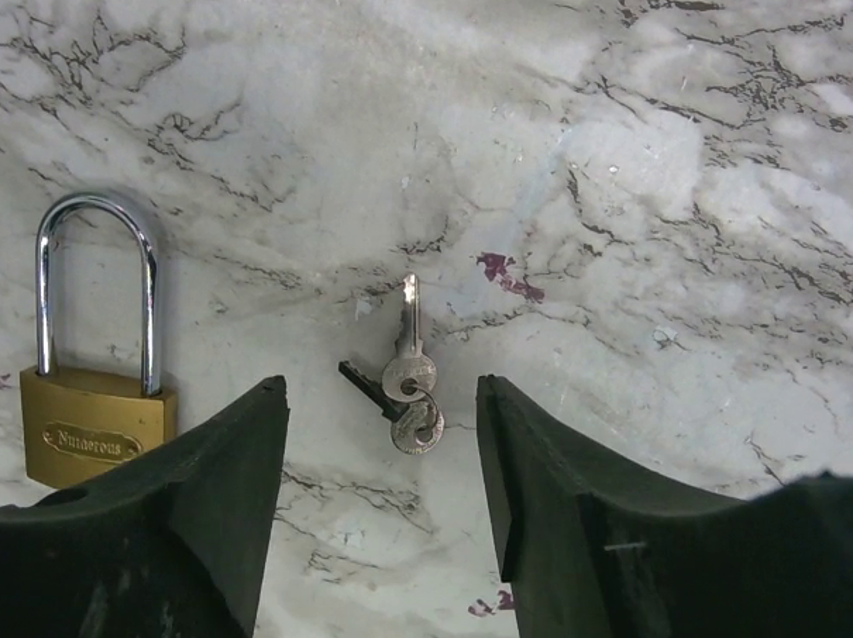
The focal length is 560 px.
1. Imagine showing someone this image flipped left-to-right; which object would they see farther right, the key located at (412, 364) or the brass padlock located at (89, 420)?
the brass padlock
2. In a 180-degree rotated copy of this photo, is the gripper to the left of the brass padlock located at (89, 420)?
yes
